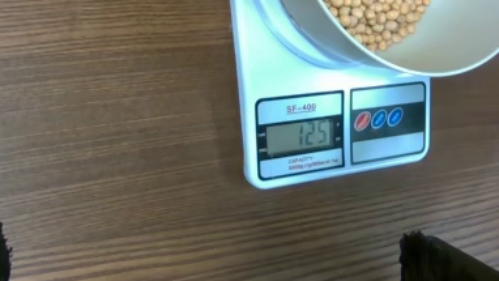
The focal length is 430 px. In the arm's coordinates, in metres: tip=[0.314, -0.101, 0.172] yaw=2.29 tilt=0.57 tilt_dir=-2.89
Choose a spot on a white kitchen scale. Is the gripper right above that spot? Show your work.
White kitchen scale: at (335, 113)
Going straight down, the gripper lands at: (132, 167)
Offset right in the image ~ 0.136 m
Offset up in the image ~ 0.037 m
Image right, in the arm's axes = (cos(yaw), sin(yaw)) = (cos(2.29), sin(2.29)) = (-0.659, 0.752)
Image up, in the arm's axes = (-sin(yaw), cos(yaw)) = (-0.752, -0.659)
Move = offset right * image right + offset up * image up = 0.136 * (-0.659, 0.752) + 0.037 * (-0.752, -0.659) = (-0.117, 0.078) m
Target = tip + move = (0.314, -0.101) + (-0.117, 0.078) = (0.197, -0.023) m
Length of the move = sqrt((-0.117)**2 + 0.078**2) = 0.141 m
Lined up (within 0.02 m)? 0.141 >= 0.02, so no
